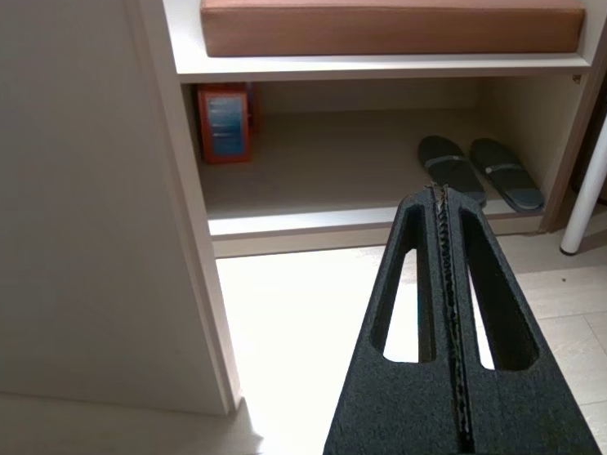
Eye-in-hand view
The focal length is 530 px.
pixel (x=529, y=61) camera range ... 95.3 centimeters.
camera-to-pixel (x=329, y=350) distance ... 99.3 centimeters.
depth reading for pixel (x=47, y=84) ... 55.2 centimeters.
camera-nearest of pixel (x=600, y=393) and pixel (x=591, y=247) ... Pixel (x=600, y=393).
